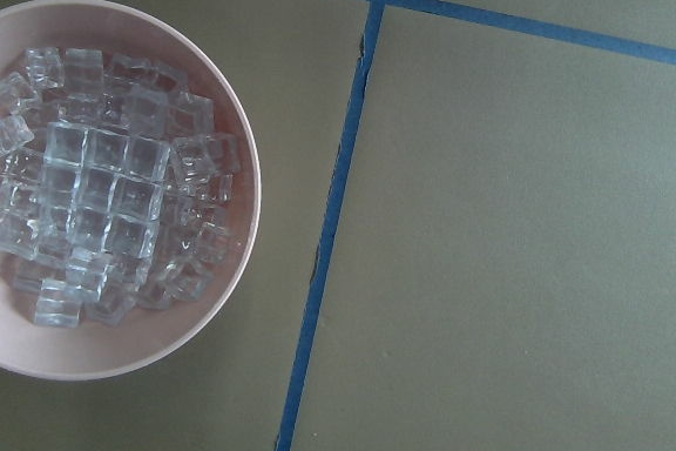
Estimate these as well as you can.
To grasp the ice seen at (12, 91), the gripper must open about 21 millimeters.
